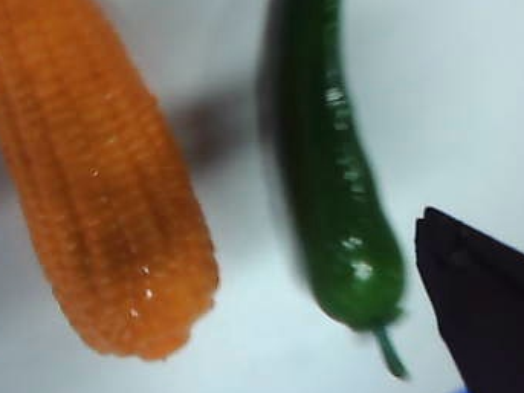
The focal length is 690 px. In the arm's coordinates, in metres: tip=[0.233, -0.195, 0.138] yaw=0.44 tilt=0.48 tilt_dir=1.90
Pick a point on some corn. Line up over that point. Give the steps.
Corn: at (93, 155)
Where the gripper would land: (174, 217)
Gap right in the picture ~ -0.022 m
Gap up in the picture ~ 0.017 m
Picture right, in the arm's axes = (cos(yaw), sin(yaw)) = (cos(0.44), sin(0.44)) = (0.905, 0.426)
Picture up, in the arm's axes = (-sin(yaw), cos(yaw)) = (-0.426, 0.905)
Move = gap right * picture right + gap up * picture up = -0.022 * (0.905, 0.426) + 0.017 * (-0.426, 0.905) = (-0.027, 0.006) m
Goal = tip + move = (0.233, -0.195) + (-0.027, 0.006) = (0.206, -0.189) m
Distance to move = sqrt((-0.027)**2 + 0.006**2) = 0.028 m
Lined up already (within 0.02 m)? 0.028 >= 0.02, so no
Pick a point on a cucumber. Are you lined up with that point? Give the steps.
Cucumber: at (329, 123)
Where the gripper would land: (174, 217)
Gap right in the picture ~ 0.051 m
Gap up in the picture ~ 0.028 m
Picture right, in the arm's axes = (cos(yaw), sin(yaw)) = (cos(0.44), sin(0.44)) = (0.905, 0.426)
Picture up, in the arm's axes = (-sin(yaw), cos(yaw)) = (-0.426, 0.905)
Move = gap right * picture right + gap up * picture up = 0.051 * (0.905, 0.426) + 0.028 * (-0.426, 0.905) = (0.034, 0.047) m
Goal = tip + move = (0.233, -0.195) + (0.034, 0.047) = (0.267, -0.148) m
Distance to move = sqrt(0.034**2 + 0.047**2) = 0.058 m
Lined up (within 0.02 m)? 0.058 >= 0.02, so no
